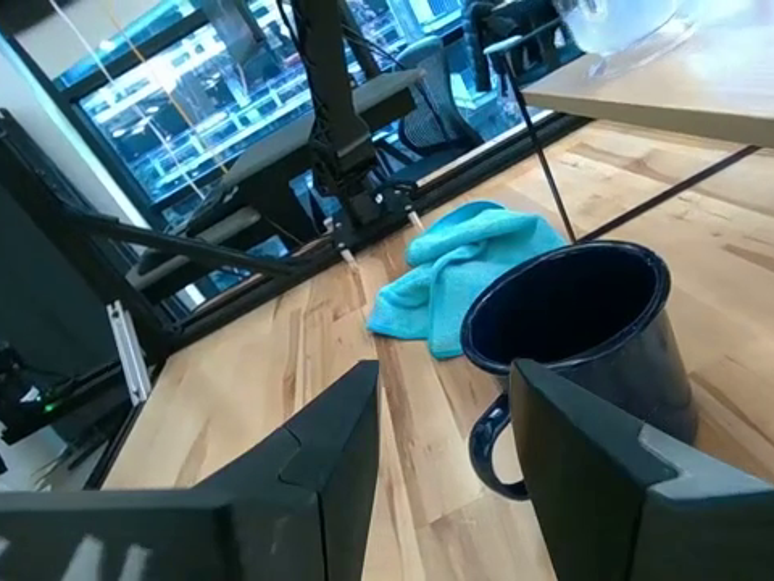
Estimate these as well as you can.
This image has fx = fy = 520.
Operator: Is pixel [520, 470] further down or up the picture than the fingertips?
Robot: Down.
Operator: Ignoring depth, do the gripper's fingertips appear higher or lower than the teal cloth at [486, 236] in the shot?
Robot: Lower.
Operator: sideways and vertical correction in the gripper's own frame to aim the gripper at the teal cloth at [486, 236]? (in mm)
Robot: 71 to the right, 74 down
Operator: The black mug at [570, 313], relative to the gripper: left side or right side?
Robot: right
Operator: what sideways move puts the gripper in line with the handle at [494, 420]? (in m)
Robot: 0.032 to the right
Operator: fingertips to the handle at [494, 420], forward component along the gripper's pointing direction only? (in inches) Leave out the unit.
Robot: 4.3
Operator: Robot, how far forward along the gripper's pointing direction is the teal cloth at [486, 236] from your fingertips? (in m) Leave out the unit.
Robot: 0.405
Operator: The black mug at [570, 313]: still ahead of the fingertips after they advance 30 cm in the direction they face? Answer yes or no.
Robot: No.
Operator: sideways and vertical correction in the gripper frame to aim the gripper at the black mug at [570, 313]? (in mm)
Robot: 87 to the right, 63 down
